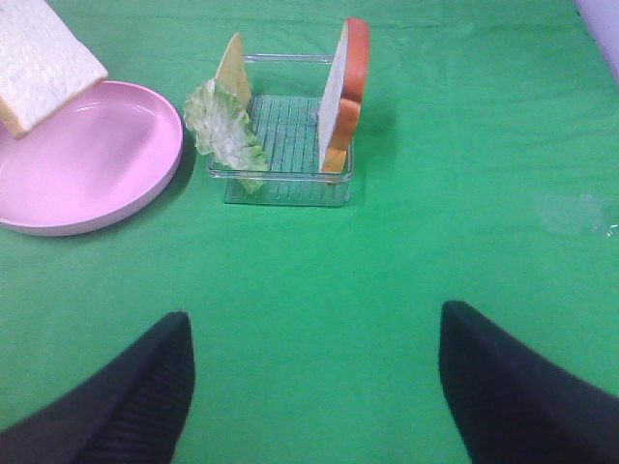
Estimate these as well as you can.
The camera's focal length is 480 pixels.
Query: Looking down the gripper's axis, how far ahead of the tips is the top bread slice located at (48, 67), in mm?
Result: 320 mm along the approach axis.
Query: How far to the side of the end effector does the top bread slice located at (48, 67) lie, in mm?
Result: 207 mm left, approximately.
